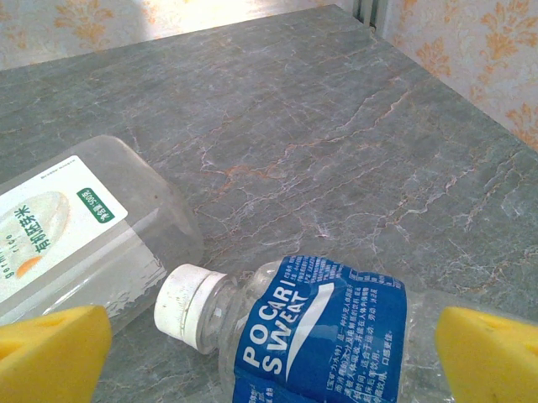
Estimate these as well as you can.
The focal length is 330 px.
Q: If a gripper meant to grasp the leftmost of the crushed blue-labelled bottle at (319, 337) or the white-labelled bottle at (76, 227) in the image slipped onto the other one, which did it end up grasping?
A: the crushed blue-labelled bottle
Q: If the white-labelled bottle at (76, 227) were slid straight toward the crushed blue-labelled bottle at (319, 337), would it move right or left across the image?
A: right
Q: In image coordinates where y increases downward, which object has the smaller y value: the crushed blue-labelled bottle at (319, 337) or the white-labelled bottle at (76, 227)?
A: the white-labelled bottle
